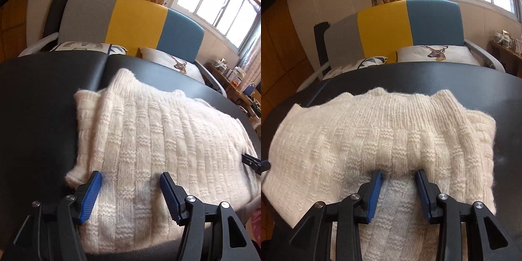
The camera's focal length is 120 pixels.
What's the range from the camera to pixel (398,35)? Reply in plain English. About 65.2 centimetres from the camera.
What's the camera's distance to pixel (408,107)? Reply in plain English. Around 16.2 centimetres.
How far does the camera sit from pixel (457,76)? Reply in plain English. It's about 26.1 centimetres away.
I want to know how far the deer cushion at (437,53) is from the camera. Reply in plain English. The deer cushion at (437,53) sits about 52.8 centimetres away.
Which one's nearer, pixel (296,161) or pixel (478,87)? Reply in plain English. That's pixel (296,161).
Pixel (308,58): less than 200 centimetres from camera? Write 1 for yes and 0 for no. 1
